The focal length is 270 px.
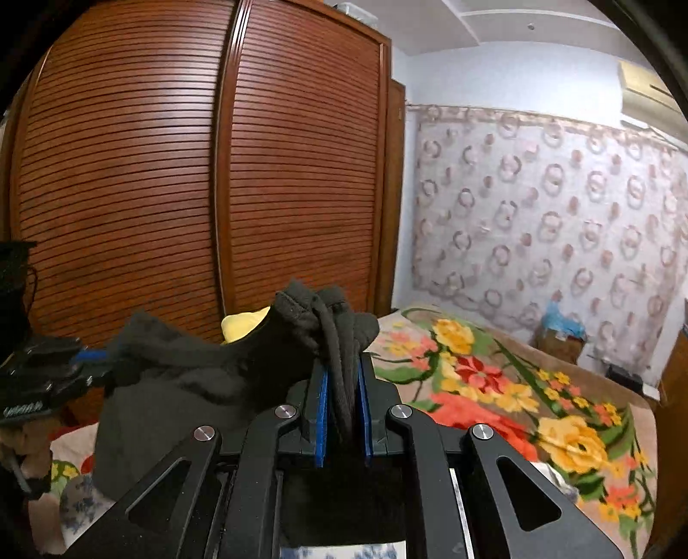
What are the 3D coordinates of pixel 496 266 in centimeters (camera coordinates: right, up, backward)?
(104.5, 18.2, -159.1)

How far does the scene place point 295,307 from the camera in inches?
5.34

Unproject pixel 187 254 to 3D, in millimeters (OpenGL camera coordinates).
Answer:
(-480, 122, -724)

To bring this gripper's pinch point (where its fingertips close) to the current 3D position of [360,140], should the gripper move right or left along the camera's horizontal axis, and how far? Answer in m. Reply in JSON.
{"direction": "right", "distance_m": 0.079}

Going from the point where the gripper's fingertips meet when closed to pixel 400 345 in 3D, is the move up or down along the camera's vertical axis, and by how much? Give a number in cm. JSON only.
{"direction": "down", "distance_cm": 11.7}

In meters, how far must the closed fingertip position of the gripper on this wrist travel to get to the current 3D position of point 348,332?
0.02

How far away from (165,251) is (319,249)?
0.59 meters

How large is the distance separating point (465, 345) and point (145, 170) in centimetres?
111.2

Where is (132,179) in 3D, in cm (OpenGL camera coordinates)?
(-58.6, 32.0, -52.5)

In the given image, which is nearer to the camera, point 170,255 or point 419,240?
point 170,255

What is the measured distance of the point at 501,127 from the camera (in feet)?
4.26

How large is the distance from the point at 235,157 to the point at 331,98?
1.583ft

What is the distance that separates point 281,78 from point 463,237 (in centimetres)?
153.1

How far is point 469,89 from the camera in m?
1.35

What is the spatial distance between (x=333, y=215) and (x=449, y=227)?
109.6 cm

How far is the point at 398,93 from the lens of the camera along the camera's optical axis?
126.2 cm

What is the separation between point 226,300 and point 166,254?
262 mm

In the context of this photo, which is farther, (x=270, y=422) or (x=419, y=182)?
(x=419, y=182)

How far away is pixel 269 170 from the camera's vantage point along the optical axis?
809mm

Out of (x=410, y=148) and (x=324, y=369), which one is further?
(x=410, y=148)

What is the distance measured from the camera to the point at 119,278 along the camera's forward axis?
1.900 feet

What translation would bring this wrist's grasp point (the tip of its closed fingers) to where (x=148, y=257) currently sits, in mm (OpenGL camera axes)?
(-573, 142, -503)

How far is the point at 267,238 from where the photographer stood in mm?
889

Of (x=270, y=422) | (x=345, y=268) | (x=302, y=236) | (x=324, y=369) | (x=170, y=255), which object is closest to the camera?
(x=270, y=422)

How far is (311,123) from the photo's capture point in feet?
2.79

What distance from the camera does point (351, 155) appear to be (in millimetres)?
1032

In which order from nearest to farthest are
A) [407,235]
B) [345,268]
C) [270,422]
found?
1. [270,422]
2. [345,268]
3. [407,235]
